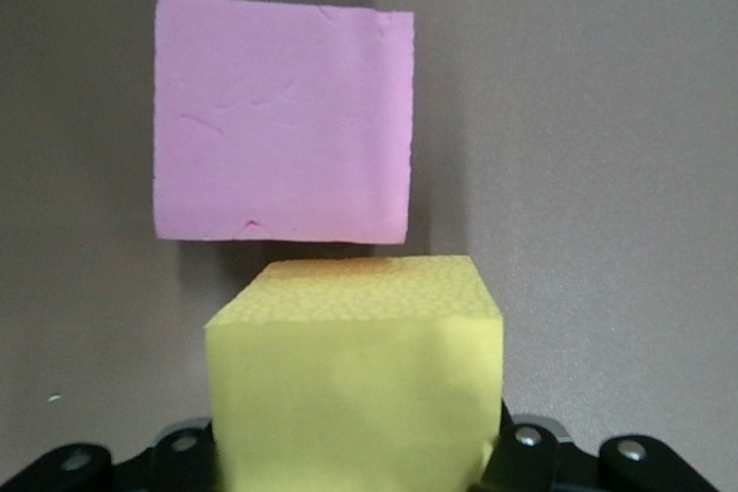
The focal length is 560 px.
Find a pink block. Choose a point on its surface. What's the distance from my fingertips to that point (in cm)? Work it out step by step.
Where the fingertips would meet: at (370, 381), depth ~ 16.4 cm
Pink block: at (283, 111), depth ~ 14.0 cm
Ahead = object depth - fingertip depth = 14.0 - 16.4 = -2.4 cm
Right of the fingertips ~ -2.0 cm
Down from the fingertips ~ -7.6 cm
Straight-line distance = sqrt(ahead**2 + right**2 + down**2) = sqrt((-2.4)**2 + (-2.0)**2 + (-7.6)**2) = 8.2 cm
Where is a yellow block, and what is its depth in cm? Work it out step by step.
Location: (356, 370)
Edge pixels: (211, 389), (500, 389)
Span in the image = 500 - 211 = 289 px
Actual span ~ 5.7 cm
Depth = focal length * actual span / span in the image = 560 * 5.7 / 289 = 11.0 cm
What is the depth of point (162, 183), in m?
0.14
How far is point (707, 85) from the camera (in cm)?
20.0
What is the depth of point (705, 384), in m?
0.21
